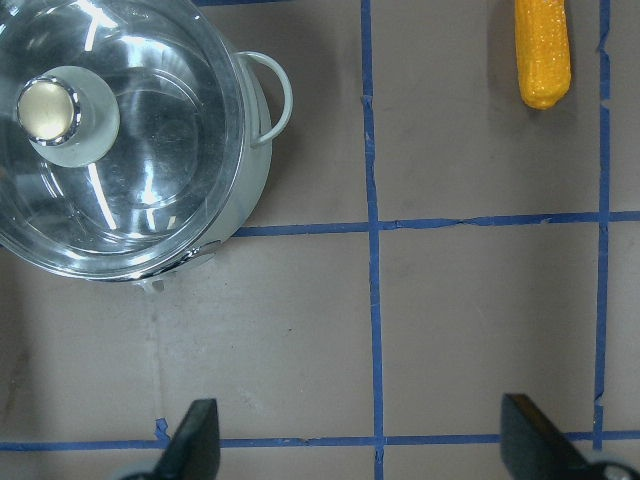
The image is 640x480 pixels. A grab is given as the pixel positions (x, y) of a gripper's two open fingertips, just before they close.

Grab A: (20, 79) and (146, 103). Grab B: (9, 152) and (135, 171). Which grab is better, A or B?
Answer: A

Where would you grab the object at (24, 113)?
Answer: [[16, 119], [140, 121]]

